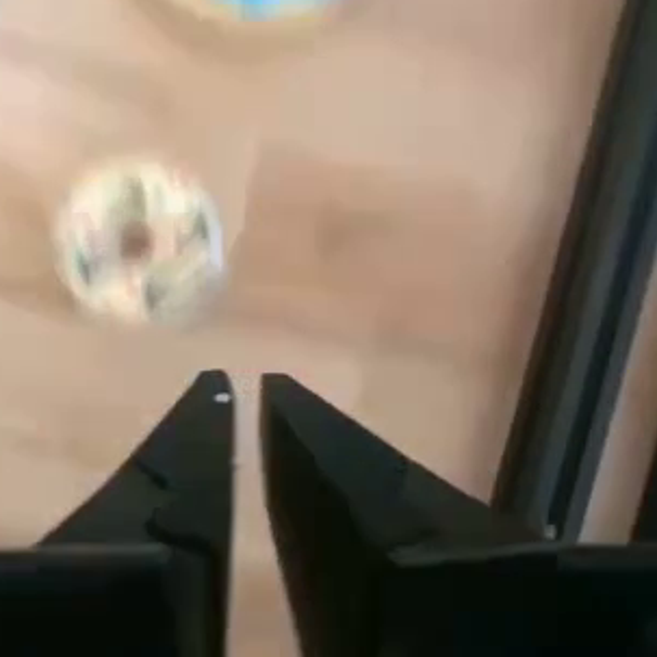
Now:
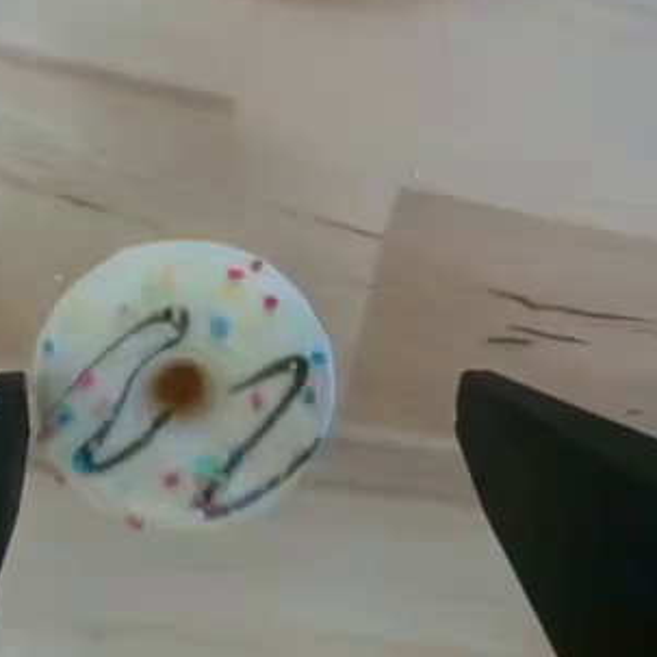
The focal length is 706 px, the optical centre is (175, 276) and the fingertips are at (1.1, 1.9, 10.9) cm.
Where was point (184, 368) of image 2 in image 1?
[138, 227]
